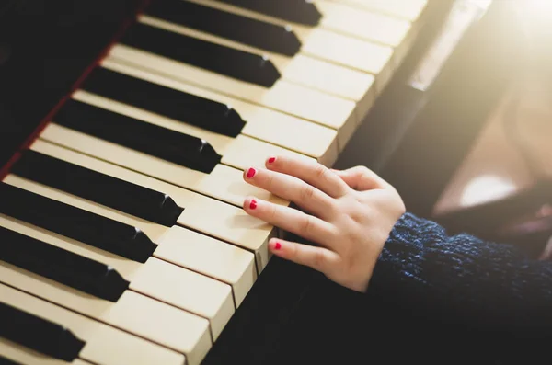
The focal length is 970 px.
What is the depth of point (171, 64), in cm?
58.0
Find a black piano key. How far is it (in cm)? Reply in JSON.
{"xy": [97, 187], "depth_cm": 52.0}
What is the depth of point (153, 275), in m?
0.49
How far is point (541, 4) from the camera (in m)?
0.67
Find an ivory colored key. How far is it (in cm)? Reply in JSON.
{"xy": [175, 111], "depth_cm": 55.4}
